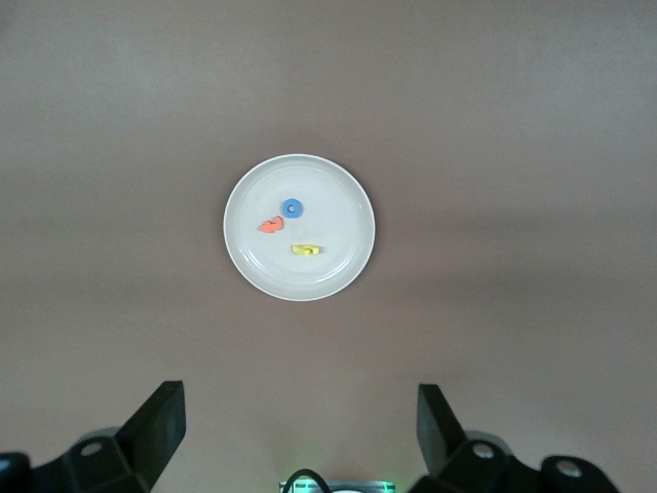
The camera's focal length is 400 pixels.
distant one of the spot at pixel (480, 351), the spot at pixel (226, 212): the spot at pixel (480, 351)
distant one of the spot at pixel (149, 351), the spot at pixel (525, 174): the spot at pixel (149, 351)
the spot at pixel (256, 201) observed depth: 52.9 centimetres
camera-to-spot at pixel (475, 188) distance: 52.7 centimetres
